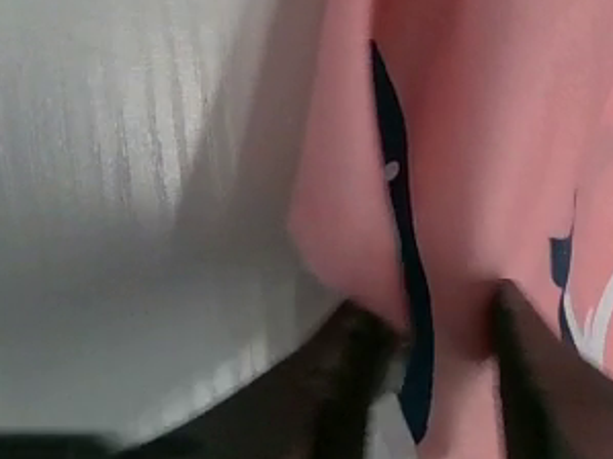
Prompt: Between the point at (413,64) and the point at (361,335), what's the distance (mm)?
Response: 49mm

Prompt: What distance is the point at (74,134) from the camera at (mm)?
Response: 131mm

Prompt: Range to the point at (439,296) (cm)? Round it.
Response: 14cm

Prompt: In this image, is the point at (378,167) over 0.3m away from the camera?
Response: No

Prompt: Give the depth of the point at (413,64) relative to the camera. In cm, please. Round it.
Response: 14cm

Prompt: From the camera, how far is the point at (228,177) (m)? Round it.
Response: 0.15m

